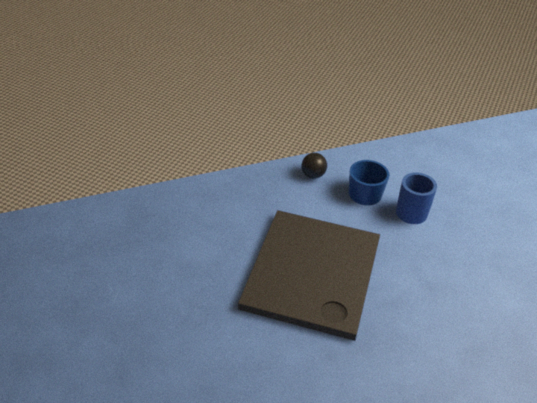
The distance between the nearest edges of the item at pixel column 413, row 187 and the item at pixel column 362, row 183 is 0.021 m.
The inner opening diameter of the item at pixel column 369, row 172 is 0.051 m.
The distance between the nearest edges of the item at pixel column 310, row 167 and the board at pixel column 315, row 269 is 0.085 m.
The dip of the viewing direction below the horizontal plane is 43 deg.
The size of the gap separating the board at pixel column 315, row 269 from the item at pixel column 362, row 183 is 0.062 m.
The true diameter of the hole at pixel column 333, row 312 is 0.033 m.
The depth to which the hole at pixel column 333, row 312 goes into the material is 0.004 m.
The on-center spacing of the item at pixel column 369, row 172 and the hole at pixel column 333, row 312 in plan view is 0.240 m.
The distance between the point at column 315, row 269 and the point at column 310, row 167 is 0.187 m.
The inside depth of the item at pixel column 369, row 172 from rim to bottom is 0.038 m.
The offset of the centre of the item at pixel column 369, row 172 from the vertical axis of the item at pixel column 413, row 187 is 0.074 m.
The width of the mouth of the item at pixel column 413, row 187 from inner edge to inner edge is 0.039 m.
